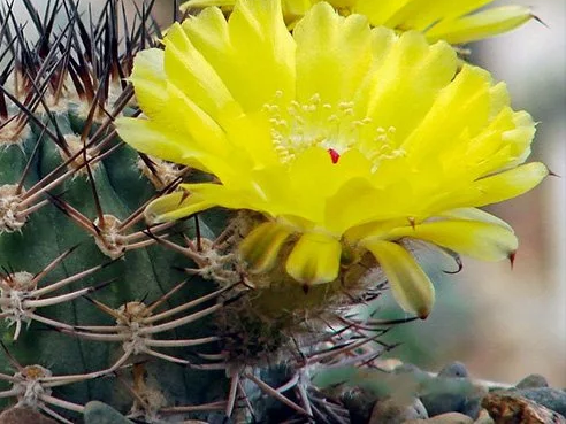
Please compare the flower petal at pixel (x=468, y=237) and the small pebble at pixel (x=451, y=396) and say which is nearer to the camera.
flower petal
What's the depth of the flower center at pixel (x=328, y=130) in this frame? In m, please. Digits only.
0.201
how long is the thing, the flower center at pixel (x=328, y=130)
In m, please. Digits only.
0.016
